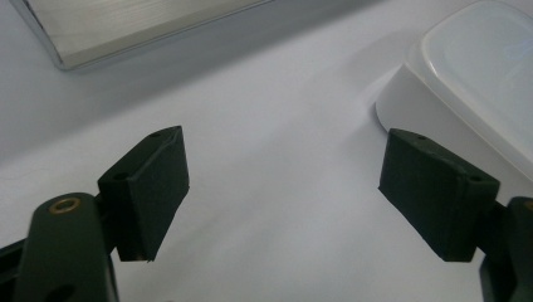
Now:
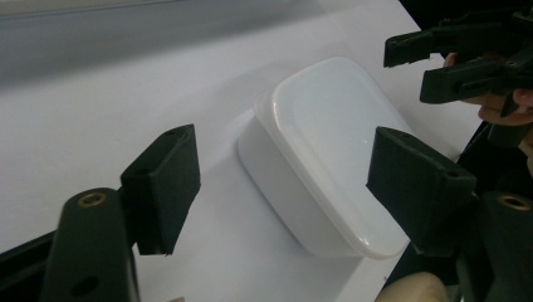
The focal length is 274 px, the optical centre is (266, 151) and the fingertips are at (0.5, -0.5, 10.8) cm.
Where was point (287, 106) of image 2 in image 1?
[439, 54]
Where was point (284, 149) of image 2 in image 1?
[443, 94]
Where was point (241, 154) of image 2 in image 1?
[380, 115]
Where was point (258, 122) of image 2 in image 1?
[407, 75]
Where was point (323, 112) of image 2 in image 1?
[478, 56]
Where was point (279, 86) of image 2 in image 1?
[426, 36]
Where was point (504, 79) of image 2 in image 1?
out of view
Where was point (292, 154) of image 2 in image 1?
[453, 98]
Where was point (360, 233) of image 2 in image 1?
out of view
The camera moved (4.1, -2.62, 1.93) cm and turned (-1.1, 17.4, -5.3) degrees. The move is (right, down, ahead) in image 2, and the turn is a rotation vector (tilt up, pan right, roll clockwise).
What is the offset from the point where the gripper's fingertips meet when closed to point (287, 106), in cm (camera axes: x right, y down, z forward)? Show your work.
In image 1: (439, 54)
Lens distortion: small
With the camera's turn undone = (439, 54) rotated by (1.1, -17.4, 5.3) degrees = (347, 72)
Shift in x = 347 - 287 = 60 px
Pixels from centre = 347 - 266 = 81 px
Depth = (focal length × move right - pixels from centre × move ahead) / shift = (274 × 4.1 - 81 × 1.93) / 60 = (1123.4 - 156.33) / 60 = 967.07 / 60 = 16.1 cm
Right of the camera = (x - centre x) × depth / focal length = (287 - 266) × 16.1 / 274 = 1.2 cm
Down from the camera = (y - centre y) × depth / focal length = (106 - 151) × 16.1 / 274 = -2.6 cm
From the fingertips = (right, down, depth) - fingertips = (1.2, -2.6, 16.1) - (0.5, -0.5, 10.8) = (0.7, -2.1, 5.3) cm
Between the fingers? no
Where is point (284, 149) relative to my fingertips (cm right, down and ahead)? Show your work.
In image 1: (443, 94)
Lens distortion: small
With the camera's turn undone = (443, 94) rotated by (1.1, -17.4, 5.3) degrees = (346, 107)
Shift in x = 346 - 284 = 62 px
Pixels from centre = 346 - 266 = 80 px
Depth = (focal length × move right - pixels from centre × move ahead) / shift = (274 × 4.1 - 80 × 1.93) / 62 = (1123.4 - 154.4) / 62 = 969 / 62 = 15.6 cm
Right of the camera = (x - centre x) × depth / focal length = (284 - 266) × 15.6 / 274 = 1.0 cm
Down from the camera = (y - centre y) × depth / focal length = (149 - 151) × 15.6 / 274 = -0.1 cm
From the fingertips = (right, down, depth) - fingertips = (1.0, -0.1, 15.6) - (0.5, -0.5, 10.8) = (0.5, 0.4, 4.8) cm
Between the fingers? no
